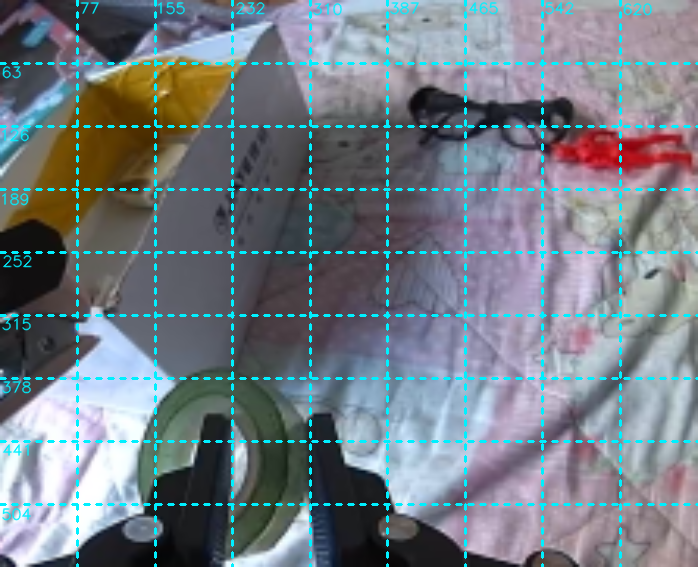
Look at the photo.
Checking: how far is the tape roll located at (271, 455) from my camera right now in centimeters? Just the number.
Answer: 11
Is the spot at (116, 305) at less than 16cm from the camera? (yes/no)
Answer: no
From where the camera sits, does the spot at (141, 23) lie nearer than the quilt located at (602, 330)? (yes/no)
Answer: no
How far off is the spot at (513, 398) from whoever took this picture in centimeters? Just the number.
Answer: 27
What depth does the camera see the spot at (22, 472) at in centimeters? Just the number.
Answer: 31
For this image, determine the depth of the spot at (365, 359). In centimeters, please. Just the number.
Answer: 31
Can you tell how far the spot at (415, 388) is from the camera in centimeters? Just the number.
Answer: 29
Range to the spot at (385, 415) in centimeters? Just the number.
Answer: 29
